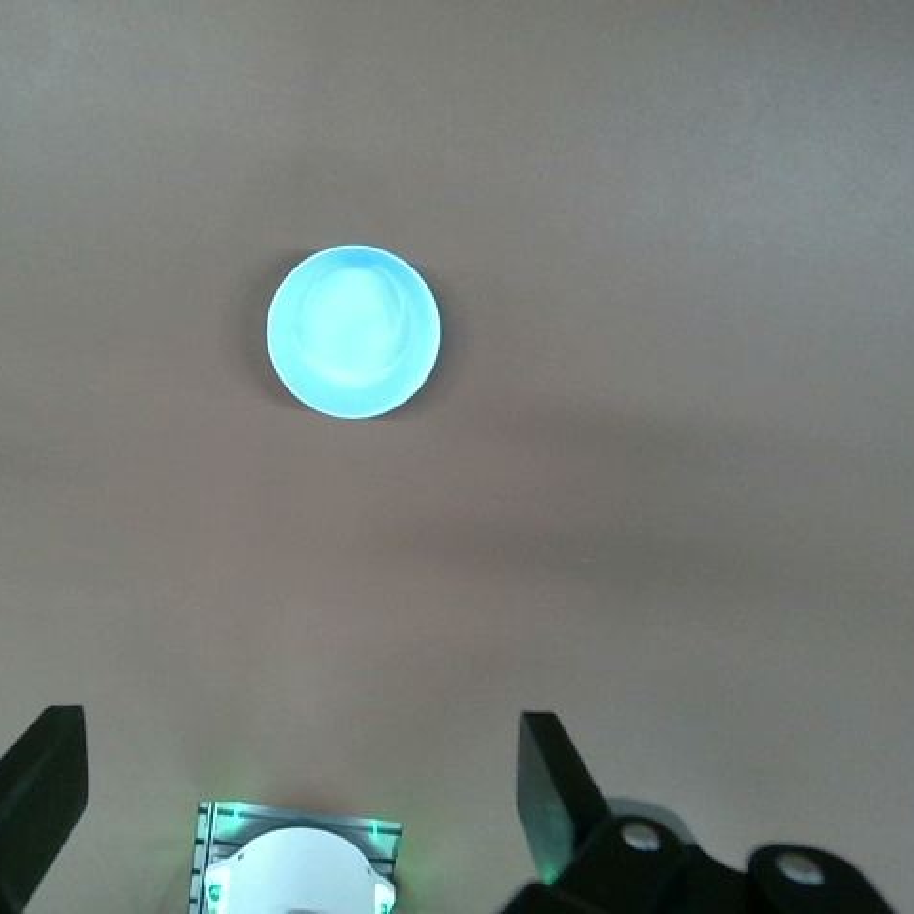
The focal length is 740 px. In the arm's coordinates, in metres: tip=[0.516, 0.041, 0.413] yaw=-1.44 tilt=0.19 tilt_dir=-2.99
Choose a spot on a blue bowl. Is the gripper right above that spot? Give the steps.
Blue bowl: at (355, 322)
Spot straight below the gripper: (334, 373)
Gap right in the picture ≈ 0.016 m
Gap up in the picture ≈ 0.037 m
Picture right, in the arm's axes = (cos(yaw), sin(yaw)) = (cos(-1.44), sin(-1.44)) = (0.130, -0.991)
Picture up, in the arm's axes = (-sin(yaw), cos(yaw)) = (0.991, 0.130)
Move = gap right · picture right + gap up · picture up = 0.016 · (0.130, -0.991) + 0.037 · (0.991, 0.130) = (0.039, -0.011) m
Goal = tip + move = (0.516, 0.041) + (0.039, -0.011) = (0.555, 0.030) m
Length of the move = √(0.039² + (-0.011)²) = 0.041 m
Lined up (within 0.02 m)? 0.041 ≥ 0.02, so no
